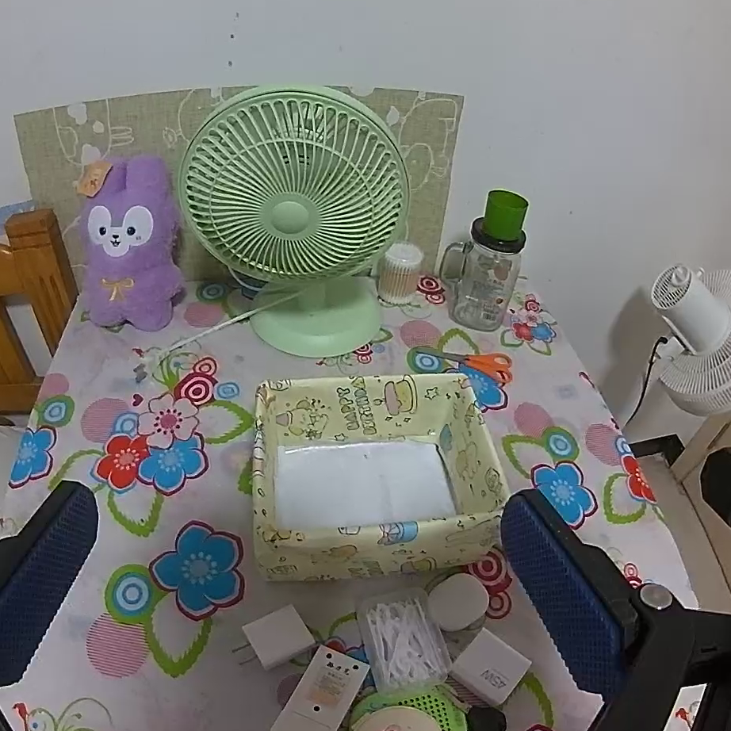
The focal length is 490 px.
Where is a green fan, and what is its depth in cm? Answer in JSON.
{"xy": [292, 186], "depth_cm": 41.0}
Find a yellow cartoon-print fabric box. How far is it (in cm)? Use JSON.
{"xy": [367, 408], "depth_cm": 46.1}
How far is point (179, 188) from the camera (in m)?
0.46
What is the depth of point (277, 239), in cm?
45.6
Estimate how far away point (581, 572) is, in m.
0.07
